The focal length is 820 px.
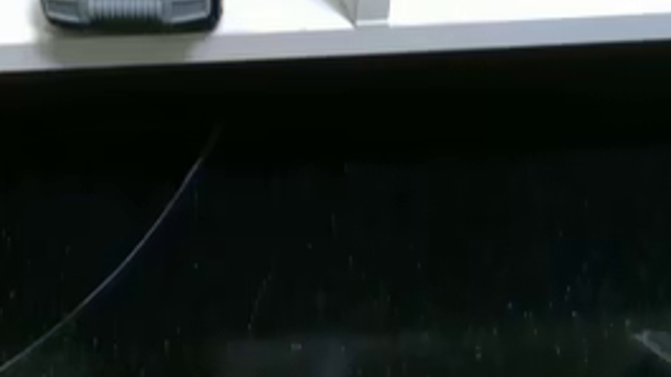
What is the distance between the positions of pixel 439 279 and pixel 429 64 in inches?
7.27

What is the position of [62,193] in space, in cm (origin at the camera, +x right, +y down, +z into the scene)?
(-12.7, 0.3, 36.7)

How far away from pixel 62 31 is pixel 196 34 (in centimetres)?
4.8

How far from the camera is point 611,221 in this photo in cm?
39.3

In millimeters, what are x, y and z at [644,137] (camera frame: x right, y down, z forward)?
(152, -27, 451)

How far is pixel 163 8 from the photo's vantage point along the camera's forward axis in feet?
0.85

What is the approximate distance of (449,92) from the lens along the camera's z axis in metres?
0.48

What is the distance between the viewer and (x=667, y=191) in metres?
0.41

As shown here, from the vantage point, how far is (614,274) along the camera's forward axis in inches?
14.33

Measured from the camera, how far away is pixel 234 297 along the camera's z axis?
327mm

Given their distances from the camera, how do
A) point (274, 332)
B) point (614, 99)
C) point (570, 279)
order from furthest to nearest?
point (614, 99)
point (570, 279)
point (274, 332)

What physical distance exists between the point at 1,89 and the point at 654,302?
0.33 meters

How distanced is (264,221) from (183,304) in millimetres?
63

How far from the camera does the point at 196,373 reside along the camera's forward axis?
0.29 m

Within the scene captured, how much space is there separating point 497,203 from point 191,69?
0.18 metres

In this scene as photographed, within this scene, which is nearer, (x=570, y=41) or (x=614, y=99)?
(x=570, y=41)

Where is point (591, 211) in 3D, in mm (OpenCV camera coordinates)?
(110, 9, 396)

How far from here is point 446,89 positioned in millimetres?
477

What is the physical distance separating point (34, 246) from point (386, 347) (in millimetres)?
150

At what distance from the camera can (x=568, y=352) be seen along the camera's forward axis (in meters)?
0.33

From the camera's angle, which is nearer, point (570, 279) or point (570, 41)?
point (570, 41)

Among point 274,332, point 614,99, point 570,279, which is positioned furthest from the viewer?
point 614,99
